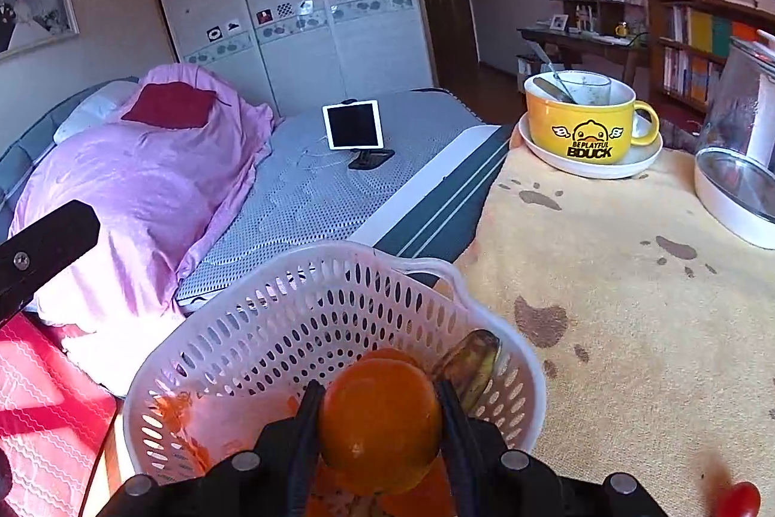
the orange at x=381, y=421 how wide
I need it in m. Around 0.035 m, I'd say.
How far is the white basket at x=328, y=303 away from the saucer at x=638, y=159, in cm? roughly 36.5 cm
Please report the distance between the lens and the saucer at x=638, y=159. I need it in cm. Depth: 31.5 cm.
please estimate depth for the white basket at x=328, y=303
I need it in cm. Close to 22.7 cm.
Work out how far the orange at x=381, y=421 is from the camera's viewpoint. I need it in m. The orange at x=381, y=421 sits about 0.096 m away.
